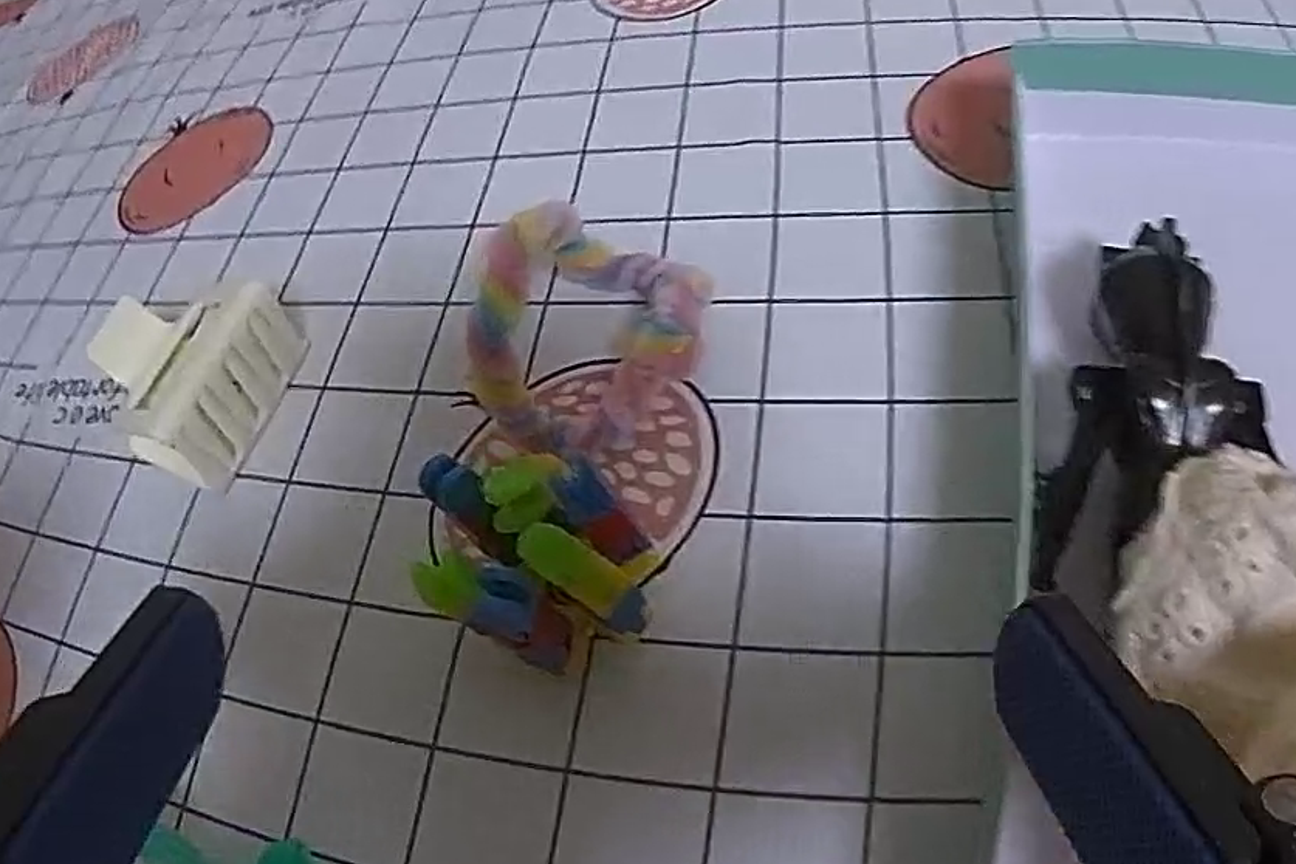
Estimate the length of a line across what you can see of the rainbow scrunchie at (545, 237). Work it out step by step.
Real size ≈ 4.7 cm
Edge pixels: (479, 290), (664, 384)
Size in the image = √((664 - 479)² + (384 - 290)²) = 208 px
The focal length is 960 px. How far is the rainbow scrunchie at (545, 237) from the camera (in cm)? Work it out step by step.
Depth = focal length · real size / size in the image = 960 · 4.7 / 208 = 21.7 cm
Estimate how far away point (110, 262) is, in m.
0.32
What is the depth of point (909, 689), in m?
0.17
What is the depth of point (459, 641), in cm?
19.5
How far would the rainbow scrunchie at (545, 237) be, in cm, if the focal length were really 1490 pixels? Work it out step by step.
Depth = focal length · real size / size in the image = 1490 · 4.7 / 208 = 33.7 cm
